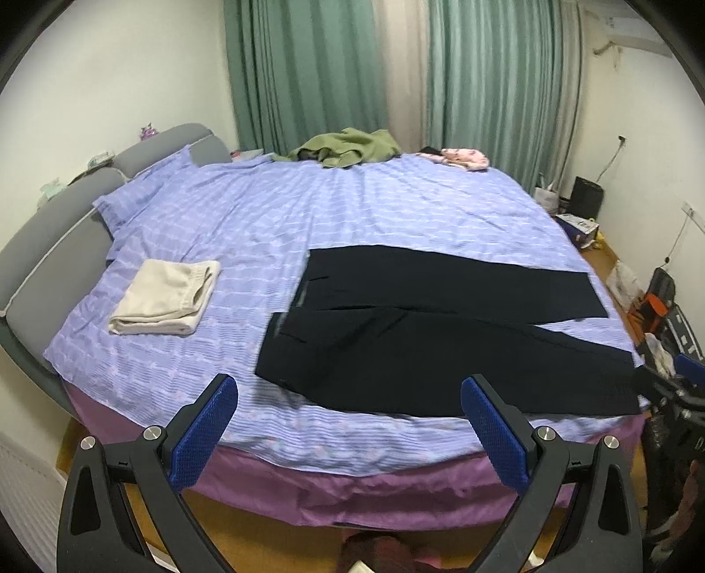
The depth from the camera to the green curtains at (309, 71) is one hundred sixty-nine centimetres.
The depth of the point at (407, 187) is one hundred five centimetres.
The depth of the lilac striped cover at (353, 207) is ninety centimetres.
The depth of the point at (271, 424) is forty-one centimetres.
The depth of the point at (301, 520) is forty-two centimetres.
